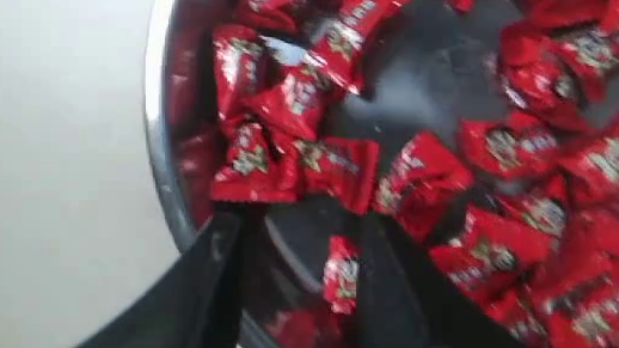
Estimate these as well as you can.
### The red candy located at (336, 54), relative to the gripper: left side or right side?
Right

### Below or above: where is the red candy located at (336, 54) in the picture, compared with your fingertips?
Above

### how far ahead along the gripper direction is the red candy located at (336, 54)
12.5 cm

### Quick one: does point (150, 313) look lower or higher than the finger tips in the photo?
Lower

